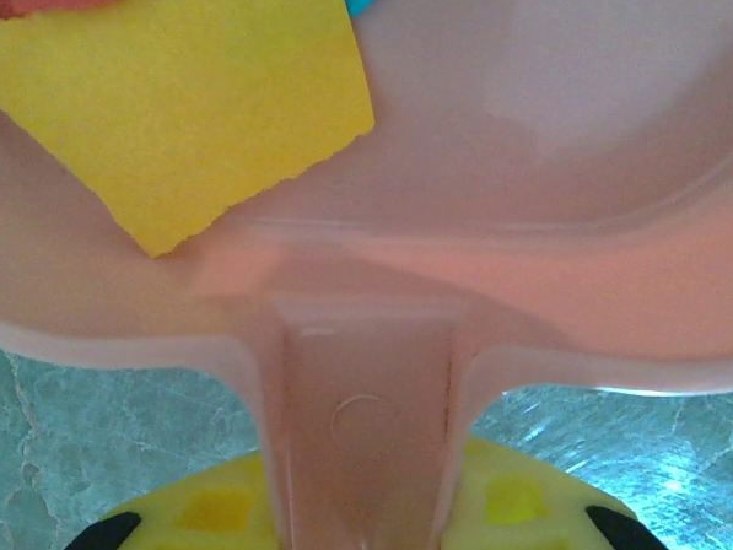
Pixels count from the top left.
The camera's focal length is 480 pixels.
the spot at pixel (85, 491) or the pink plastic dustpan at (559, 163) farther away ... the spot at pixel (85, 491)
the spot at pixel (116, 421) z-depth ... 12.2 centimeters
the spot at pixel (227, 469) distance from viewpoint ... 7.2 centimeters
